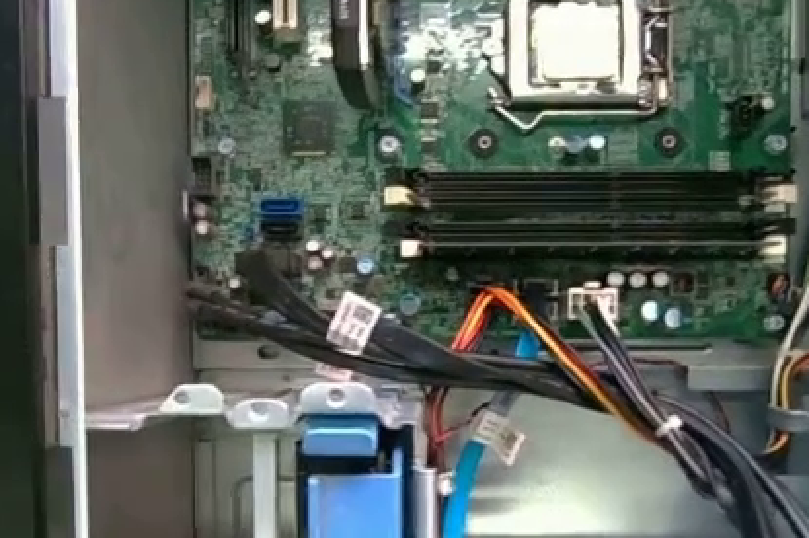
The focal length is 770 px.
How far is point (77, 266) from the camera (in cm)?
16.7
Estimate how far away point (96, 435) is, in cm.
23.4
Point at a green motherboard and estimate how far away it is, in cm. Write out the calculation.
Pixel: (693, 266)
Edges: (193, 122), (790, 122)
Size in the image = 790 − 193 = 597 px
True size ≈ 24.3 cm
Depth = focal length × true size / size in the image = 770 × 24.3 / 597 = 31.3 cm
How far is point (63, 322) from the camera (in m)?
0.17
